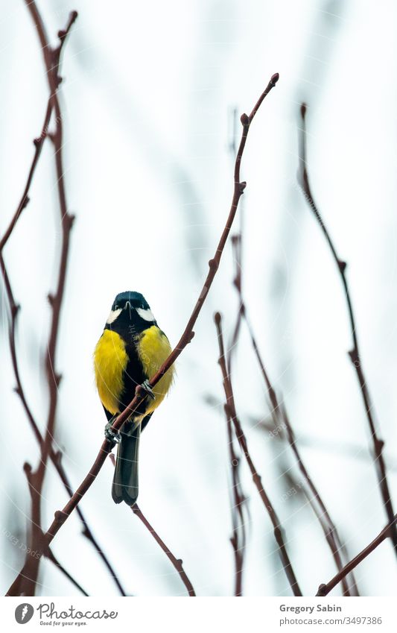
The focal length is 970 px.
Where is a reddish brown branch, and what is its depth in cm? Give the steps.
Location: (177, 349)
Endpoints: (12, 590), (275, 76)
Apparent size = sqrt((275 - 12)^2 + (590 - 76)^2) = 577 px
Actual size ≈ 31.8 cm
Depth = focal length * actual size / apparent size = 970 * 31.8 / 577 = 53.5 cm
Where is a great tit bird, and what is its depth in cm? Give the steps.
Location: (122, 376)
Endpoints: (125, 502), (132, 293)
Apparent size = sqrt((132 - 125)^2 + (502 - 293)^2) = 209 px
Actual size ≈ 14.0 cm
Depth = focal length * actual size / apparent size = 970 * 14.0 / 209 = 65.0 cm
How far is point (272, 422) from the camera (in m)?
0.572
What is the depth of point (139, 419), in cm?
62.8
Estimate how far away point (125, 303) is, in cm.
62.5
